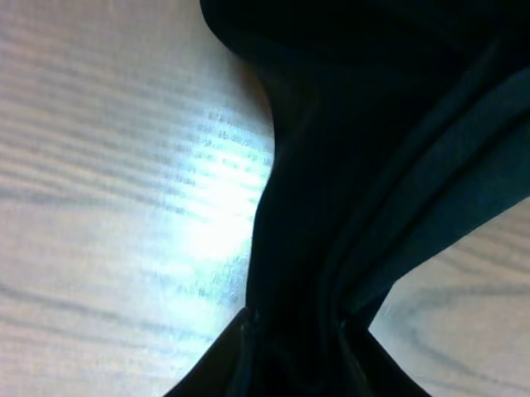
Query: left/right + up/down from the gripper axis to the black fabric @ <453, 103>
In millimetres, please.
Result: It's 65 millimetres to the right and 43 millimetres up.
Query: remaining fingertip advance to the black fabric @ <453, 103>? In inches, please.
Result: Looks like 3.0 inches.
